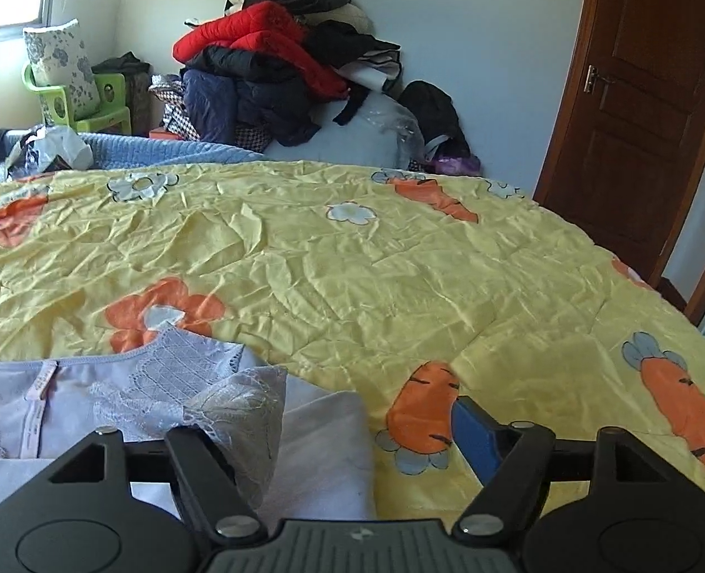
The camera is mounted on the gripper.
Input: Estimate depth: the patterned pillow near 83,96. (Unit: cm) Number only.
Output: 156
Input: Depth reading at pixel 522,103, in cm? Number only.
Output: 171
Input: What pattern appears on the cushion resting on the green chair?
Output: A floral pattern
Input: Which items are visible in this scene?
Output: The scene shows a bed with a yellow cover, a pale garment, a black gripper, a green chair with a cushion, a pile of clothes and a brown door.
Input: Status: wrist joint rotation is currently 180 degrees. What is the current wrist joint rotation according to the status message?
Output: The wrist joint rotation is currently 180 degrees.
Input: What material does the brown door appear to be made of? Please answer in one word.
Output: Wood
